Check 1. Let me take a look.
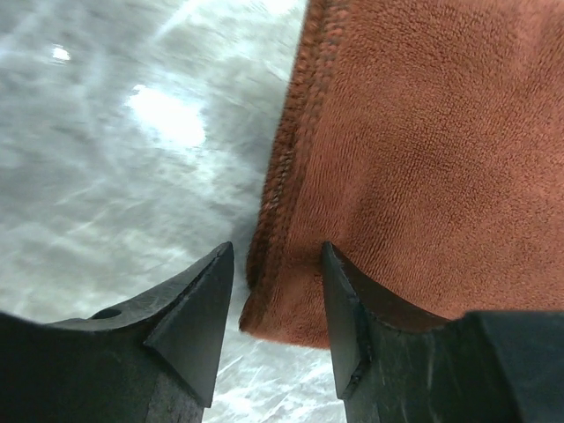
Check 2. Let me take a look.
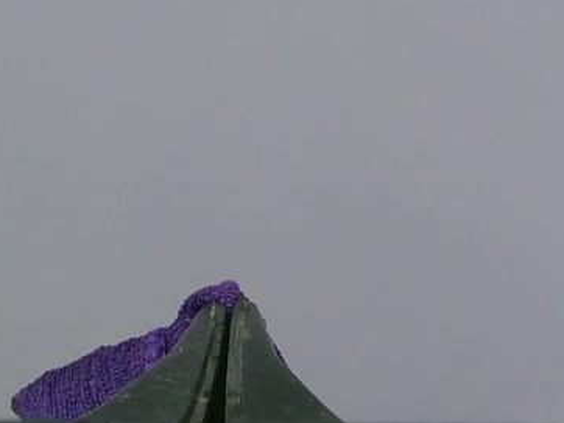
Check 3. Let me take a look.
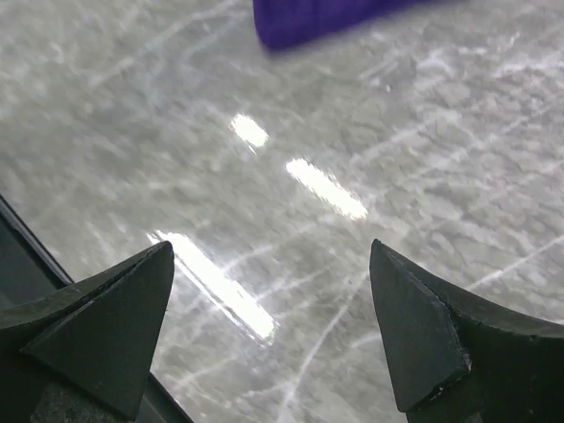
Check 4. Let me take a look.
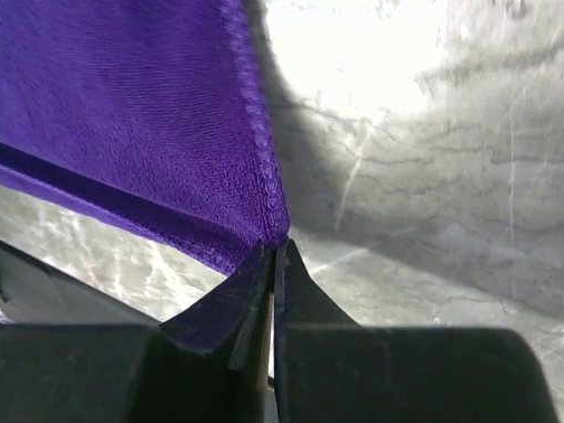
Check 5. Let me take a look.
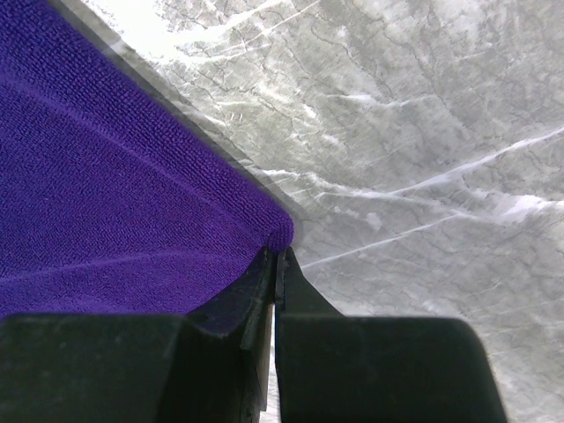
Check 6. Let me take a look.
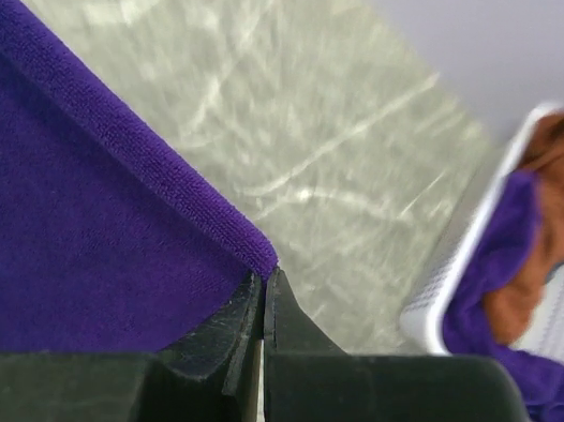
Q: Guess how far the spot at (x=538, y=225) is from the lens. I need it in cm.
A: It's roughly 45.4 centimeters from the lens.
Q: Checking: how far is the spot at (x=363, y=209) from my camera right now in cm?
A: The spot at (x=363, y=209) sits about 50.4 centimeters away.
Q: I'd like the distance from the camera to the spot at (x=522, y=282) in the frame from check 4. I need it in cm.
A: Somewhere near 12.6 centimeters.
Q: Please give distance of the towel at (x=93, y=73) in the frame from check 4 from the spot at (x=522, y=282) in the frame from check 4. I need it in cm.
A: They're about 16.7 centimeters apart.
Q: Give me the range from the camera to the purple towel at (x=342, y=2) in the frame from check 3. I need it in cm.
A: It's about 28.3 centimeters away.
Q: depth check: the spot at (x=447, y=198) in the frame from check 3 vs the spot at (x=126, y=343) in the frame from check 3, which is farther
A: The farther one is the spot at (x=447, y=198) in the frame from check 3.
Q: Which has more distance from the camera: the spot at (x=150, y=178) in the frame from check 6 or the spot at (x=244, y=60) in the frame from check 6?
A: The spot at (x=244, y=60) in the frame from check 6, it's more distant.
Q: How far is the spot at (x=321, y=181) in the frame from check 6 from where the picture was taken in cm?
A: Looks like 49.0 centimeters.
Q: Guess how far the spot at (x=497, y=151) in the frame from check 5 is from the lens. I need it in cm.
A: Maybe 12.0 centimeters.
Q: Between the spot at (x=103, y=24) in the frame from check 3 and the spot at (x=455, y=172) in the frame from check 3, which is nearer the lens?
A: The spot at (x=455, y=172) in the frame from check 3 is closest.
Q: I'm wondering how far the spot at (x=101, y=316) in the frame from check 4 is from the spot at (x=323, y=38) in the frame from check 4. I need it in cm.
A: That's roughly 28.8 centimeters.
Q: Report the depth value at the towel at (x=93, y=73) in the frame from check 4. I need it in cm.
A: 16.9 centimeters or so.
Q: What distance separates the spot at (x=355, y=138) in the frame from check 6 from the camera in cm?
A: 51.9 centimeters from the camera.
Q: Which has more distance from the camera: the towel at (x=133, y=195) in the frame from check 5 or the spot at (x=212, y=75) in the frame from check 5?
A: The towel at (x=133, y=195) in the frame from check 5 is farther.
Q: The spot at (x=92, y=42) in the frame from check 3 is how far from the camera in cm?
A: Estimated at 32.9 centimeters.
